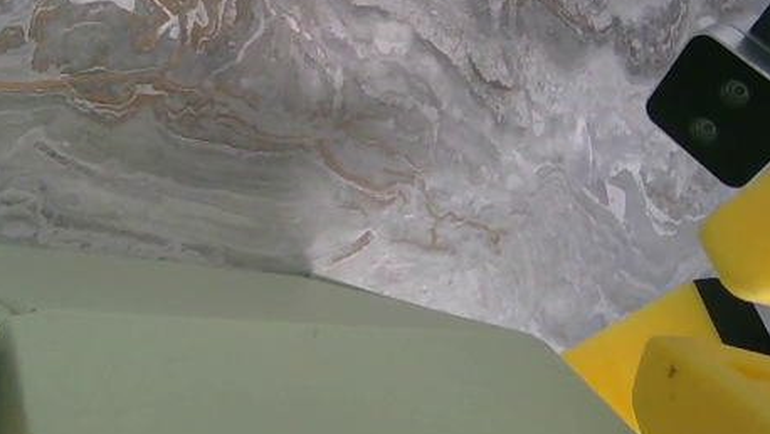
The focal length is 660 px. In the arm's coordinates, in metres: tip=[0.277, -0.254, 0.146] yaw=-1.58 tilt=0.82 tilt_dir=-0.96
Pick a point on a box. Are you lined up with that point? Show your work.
Box: pixel (290, 409)
Going straight down, the gripper lands at: (204, 327)
Offset right in the image ~ 0.008 m
Offset up in the image ~ -0.012 m
Image right, in the arm's axes = (cos(yaw), sin(yaw)) = (cos(-1.58), sin(-1.58)) = (-0.009, -1.000)
Image up, in the arm's axes = (-sin(yaw), cos(yaw)) = (1.000, -0.009)
Move = offset right * image right + offset up * image up = 0.008 * (-0.009, -1.000) + (-0.012) * (1.000, -0.009) = (-0.012, -0.008) m
New position = tip + move = (0.277, -0.254) + (-0.012, -0.008) = (0.265, -0.262) m
Distance to move = sqrt((-0.012)**2 + (-0.008)**2) = 0.014 m
Lined up (within 0.02 m)? 0.014 < 0.02, so yes
